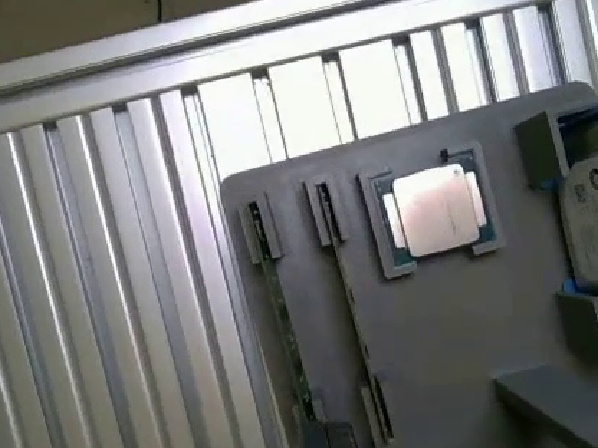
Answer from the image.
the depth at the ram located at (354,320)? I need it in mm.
301
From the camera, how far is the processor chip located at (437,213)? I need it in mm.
294
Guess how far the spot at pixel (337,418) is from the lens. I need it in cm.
30.0
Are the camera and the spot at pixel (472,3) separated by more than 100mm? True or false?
true
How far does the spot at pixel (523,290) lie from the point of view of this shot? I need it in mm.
306
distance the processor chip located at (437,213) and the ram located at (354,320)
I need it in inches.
2.8
